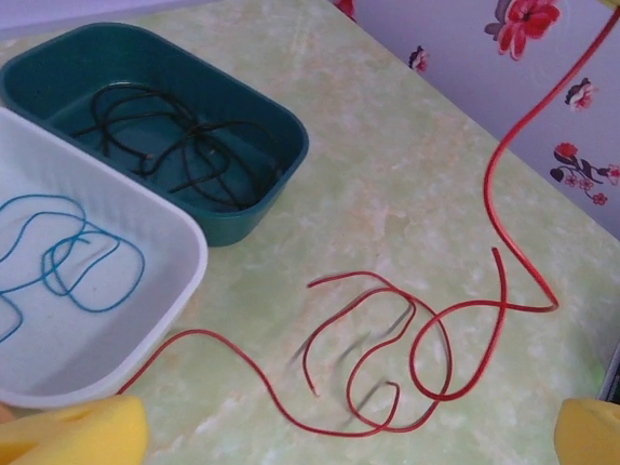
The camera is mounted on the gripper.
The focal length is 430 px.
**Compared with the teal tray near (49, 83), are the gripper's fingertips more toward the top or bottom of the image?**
bottom

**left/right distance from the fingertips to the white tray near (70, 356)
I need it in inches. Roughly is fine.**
8 left

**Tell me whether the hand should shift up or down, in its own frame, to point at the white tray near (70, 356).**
down

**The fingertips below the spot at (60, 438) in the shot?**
no

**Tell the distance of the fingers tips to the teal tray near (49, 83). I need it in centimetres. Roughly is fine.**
44

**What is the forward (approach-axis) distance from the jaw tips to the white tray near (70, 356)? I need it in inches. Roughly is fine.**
6

